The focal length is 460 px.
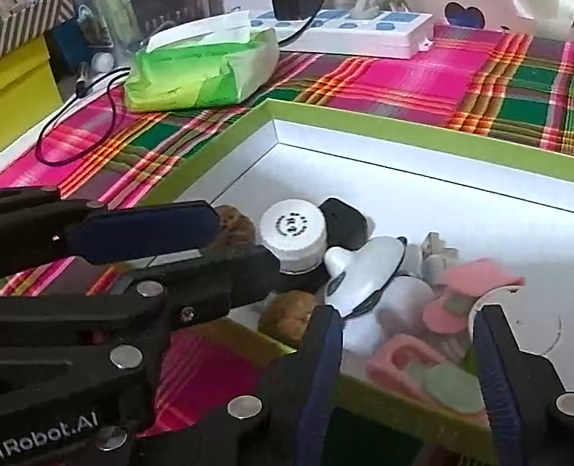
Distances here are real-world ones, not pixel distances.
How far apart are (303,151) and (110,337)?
219mm

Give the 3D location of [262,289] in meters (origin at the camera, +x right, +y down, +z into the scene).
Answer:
(-0.008, 0.018, 0.148)

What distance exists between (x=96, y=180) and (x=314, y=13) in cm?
26.6

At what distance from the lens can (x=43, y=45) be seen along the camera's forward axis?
0.463 m

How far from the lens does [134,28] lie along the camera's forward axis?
0.545 meters

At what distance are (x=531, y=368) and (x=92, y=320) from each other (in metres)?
0.098

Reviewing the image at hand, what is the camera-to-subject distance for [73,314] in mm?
100

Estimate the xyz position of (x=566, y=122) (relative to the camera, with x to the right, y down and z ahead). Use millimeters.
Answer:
(196, -79, 275)

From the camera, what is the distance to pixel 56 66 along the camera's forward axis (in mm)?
582

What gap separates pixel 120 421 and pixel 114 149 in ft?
1.088

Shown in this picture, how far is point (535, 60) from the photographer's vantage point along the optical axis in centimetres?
36.3

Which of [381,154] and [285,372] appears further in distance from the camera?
[381,154]

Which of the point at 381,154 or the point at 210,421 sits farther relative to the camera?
the point at 381,154

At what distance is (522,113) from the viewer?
0.960 ft

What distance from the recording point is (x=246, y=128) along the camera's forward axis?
0.940ft

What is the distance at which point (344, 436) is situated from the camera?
0.520ft

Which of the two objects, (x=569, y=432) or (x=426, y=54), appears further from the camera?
(x=426, y=54)

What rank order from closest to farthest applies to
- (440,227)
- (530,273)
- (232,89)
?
(530,273)
(440,227)
(232,89)

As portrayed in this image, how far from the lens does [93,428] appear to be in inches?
3.05

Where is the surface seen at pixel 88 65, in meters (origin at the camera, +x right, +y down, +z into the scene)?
(-0.299, -0.228, 0.585)

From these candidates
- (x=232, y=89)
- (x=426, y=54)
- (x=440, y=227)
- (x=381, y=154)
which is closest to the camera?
(x=440, y=227)

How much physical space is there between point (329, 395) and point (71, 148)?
38.8 cm

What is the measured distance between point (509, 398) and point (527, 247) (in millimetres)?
145
